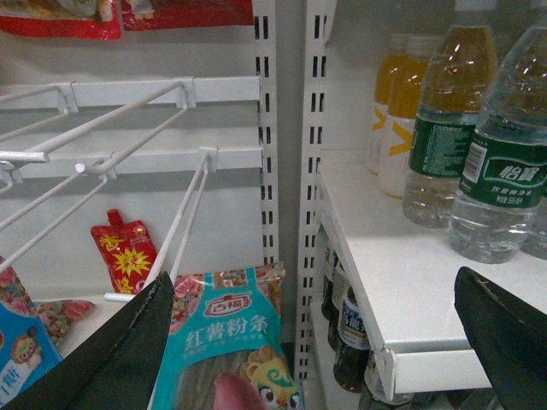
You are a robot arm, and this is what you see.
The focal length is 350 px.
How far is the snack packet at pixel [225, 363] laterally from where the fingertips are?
Left by 3.2 inches.
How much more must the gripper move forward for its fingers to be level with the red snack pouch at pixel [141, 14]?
14.6 inches.
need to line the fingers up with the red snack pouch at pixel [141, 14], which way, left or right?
Left.
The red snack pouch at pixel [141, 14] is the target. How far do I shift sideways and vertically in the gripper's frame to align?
Left by 6.5 inches, up by 2.7 inches.
